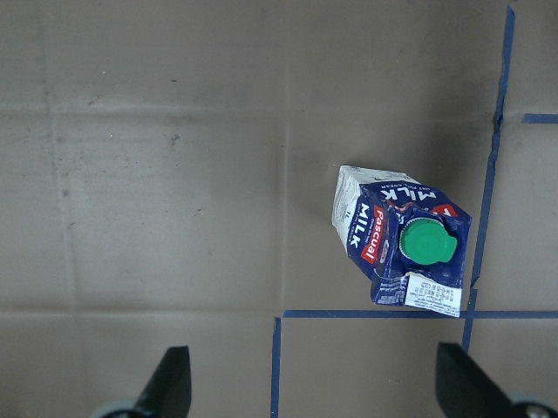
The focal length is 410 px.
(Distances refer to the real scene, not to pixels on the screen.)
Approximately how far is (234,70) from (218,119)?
53mm

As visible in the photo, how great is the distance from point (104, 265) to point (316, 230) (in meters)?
0.247

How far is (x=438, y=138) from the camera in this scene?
1.444 feet

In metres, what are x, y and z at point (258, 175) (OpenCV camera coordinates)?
(-0.024, -0.039, 0.446)

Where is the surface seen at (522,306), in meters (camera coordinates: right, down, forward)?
(0.295, 0.116, 0.490)

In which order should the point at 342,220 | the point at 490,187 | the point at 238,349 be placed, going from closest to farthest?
the point at 342,220 → the point at 490,187 → the point at 238,349

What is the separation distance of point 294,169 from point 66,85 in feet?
0.829

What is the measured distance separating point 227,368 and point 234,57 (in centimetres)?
36.6

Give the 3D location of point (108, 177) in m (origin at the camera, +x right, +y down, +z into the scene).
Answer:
(-0.187, -0.036, 0.442)

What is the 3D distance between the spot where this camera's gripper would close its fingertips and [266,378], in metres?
0.381

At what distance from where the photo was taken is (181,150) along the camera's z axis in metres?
0.437

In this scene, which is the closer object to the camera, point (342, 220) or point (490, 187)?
point (342, 220)

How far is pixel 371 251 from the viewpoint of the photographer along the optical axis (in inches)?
12.48

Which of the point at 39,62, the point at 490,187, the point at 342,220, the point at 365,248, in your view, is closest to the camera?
the point at 365,248

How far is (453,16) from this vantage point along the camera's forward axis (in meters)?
0.411

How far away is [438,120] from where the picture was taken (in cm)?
43.5

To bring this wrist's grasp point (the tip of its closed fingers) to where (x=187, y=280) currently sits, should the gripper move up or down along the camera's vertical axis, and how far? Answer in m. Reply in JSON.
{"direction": "down", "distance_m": 0.025}

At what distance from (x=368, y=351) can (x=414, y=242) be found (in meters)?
0.276

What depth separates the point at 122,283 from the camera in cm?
47.2

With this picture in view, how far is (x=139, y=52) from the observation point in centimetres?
41.2

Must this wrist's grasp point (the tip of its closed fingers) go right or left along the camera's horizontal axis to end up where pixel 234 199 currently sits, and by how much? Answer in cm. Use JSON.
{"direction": "left", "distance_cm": 6.4}

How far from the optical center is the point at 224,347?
496 mm

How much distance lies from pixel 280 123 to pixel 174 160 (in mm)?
121

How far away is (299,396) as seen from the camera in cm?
51.5

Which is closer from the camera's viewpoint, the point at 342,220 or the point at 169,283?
the point at 342,220

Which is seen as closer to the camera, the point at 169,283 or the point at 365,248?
the point at 365,248

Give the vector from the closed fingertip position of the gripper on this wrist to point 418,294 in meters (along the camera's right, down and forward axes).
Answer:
(0.085, 0.002, 0.125)
